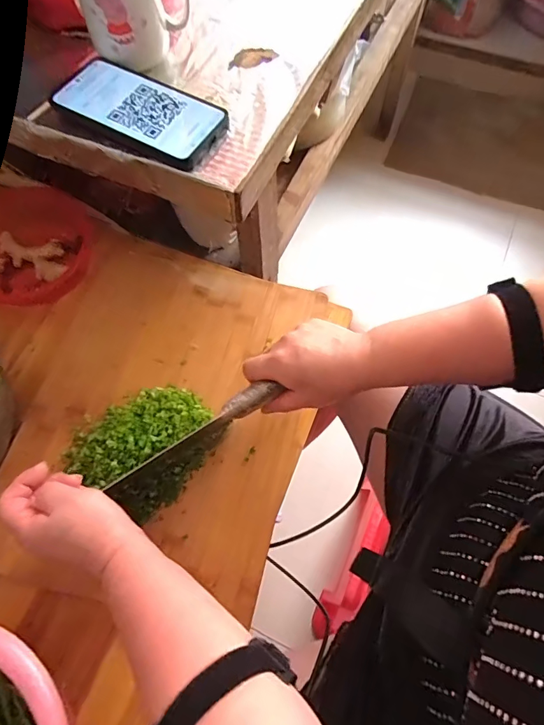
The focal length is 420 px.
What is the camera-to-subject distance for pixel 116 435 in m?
0.436

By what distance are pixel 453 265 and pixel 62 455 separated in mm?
1464

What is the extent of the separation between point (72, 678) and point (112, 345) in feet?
1.103

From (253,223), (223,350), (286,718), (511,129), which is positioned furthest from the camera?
(511,129)

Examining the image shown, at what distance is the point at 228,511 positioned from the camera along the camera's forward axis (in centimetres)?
43.4

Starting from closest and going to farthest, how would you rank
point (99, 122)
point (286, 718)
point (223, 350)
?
point (286, 718) → point (99, 122) → point (223, 350)

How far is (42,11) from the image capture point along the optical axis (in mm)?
434

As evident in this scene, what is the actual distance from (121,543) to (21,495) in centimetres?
10.5

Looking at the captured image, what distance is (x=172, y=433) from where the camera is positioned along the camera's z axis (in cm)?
45.0

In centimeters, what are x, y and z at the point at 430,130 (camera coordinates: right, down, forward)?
(58.8, -86.0, 154.7)

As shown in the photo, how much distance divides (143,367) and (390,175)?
1288 mm

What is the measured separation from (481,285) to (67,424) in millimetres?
1517

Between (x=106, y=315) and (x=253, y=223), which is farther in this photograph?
(x=253, y=223)

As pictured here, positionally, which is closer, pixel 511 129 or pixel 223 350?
pixel 223 350

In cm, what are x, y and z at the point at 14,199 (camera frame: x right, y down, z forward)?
(-35.8, -22.6, 57.9)

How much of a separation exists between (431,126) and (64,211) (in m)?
1.462

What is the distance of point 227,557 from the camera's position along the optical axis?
41.3 centimetres

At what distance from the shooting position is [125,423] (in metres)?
0.443

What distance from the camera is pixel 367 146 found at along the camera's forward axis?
62.15 inches

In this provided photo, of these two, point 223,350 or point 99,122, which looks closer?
point 99,122

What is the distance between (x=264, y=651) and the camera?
10.93 inches

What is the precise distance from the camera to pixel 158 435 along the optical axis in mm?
446

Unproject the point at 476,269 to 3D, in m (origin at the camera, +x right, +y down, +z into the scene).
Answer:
(0.741, -0.336, 1.509)
